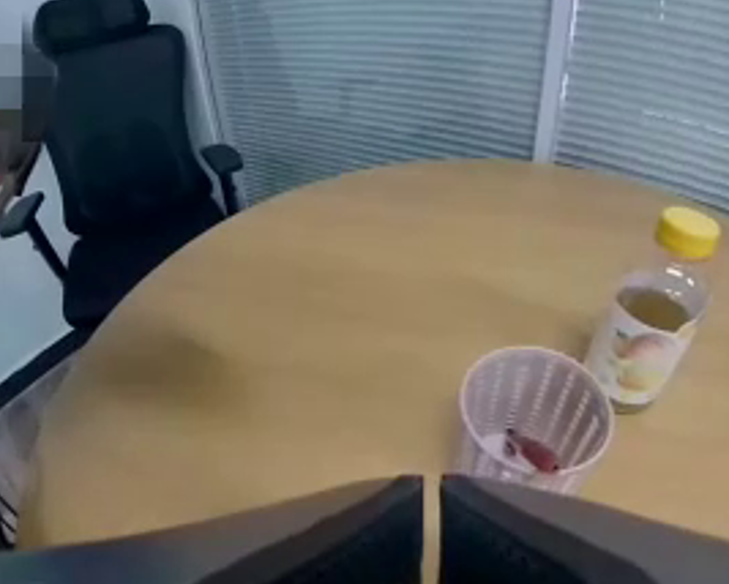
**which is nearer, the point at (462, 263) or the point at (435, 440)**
the point at (435, 440)

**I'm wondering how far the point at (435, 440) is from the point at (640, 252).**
39.8 centimetres

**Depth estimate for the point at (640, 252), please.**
48.1 centimetres

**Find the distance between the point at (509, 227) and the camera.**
55.2 centimetres

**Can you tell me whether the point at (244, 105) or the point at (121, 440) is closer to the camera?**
the point at (121, 440)

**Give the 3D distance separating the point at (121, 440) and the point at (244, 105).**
115.0 centimetres

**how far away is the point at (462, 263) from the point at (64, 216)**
125.6 centimetres

